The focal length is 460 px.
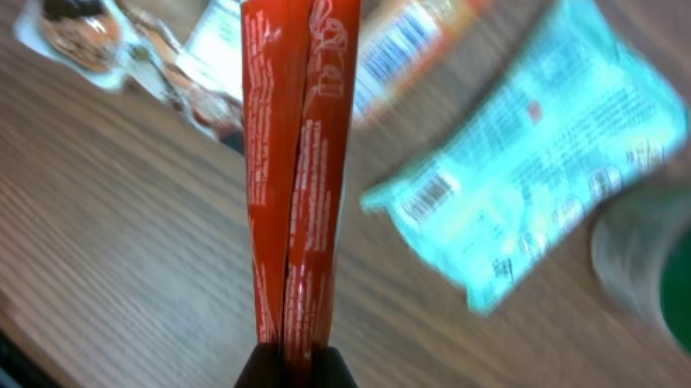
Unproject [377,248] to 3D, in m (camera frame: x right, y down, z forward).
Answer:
(0.016, 0.029, 0.243)

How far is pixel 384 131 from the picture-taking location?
0.234 metres

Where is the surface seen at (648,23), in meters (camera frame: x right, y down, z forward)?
(0.135, -0.077, 0.218)

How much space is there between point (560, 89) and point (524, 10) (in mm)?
47

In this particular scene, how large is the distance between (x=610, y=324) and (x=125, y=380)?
10.81 inches

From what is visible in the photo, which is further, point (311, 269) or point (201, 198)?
point (201, 198)

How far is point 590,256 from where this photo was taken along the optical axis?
234 millimetres

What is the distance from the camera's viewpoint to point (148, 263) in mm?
258

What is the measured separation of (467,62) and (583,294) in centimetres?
12.8

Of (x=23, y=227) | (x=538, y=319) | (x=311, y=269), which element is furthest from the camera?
(x=23, y=227)

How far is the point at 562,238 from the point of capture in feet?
0.766

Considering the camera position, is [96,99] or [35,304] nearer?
[96,99]

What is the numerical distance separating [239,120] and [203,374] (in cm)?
15.5

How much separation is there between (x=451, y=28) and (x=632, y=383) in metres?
0.199

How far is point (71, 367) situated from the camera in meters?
0.273

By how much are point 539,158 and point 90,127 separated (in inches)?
9.29

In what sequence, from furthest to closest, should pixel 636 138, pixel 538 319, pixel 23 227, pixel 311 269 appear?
1. pixel 23 227
2. pixel 538 319
3. pixel 636 138
4. pixel 311 269

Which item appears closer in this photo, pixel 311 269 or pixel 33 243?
pixel 311 269

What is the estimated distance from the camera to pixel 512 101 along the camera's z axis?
206 millimetres

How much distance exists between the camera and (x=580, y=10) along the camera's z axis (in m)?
0.207

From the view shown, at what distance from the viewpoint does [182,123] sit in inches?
9.64

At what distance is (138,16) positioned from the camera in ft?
0.683

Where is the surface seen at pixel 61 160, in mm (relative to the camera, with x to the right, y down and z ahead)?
(-168, -20, 255)
